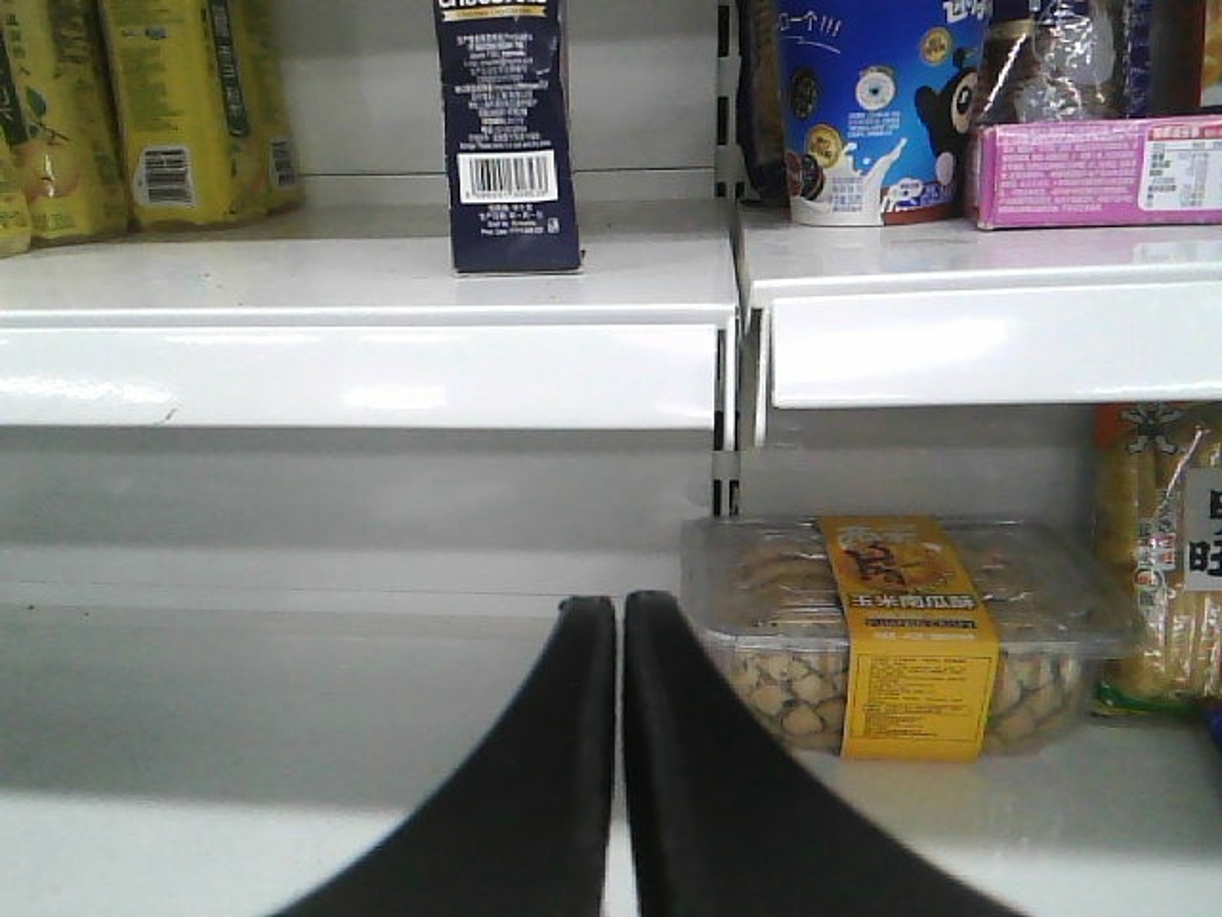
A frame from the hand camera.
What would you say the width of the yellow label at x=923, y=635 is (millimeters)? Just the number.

72

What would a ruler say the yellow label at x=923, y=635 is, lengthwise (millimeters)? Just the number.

149

